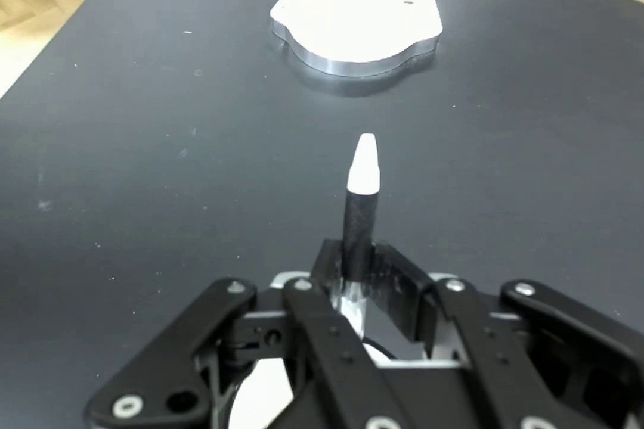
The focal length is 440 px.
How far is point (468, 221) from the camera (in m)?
0.357
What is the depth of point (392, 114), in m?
0.430
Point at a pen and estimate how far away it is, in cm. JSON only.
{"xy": [359, 217], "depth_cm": 15.1}
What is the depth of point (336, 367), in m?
0.087
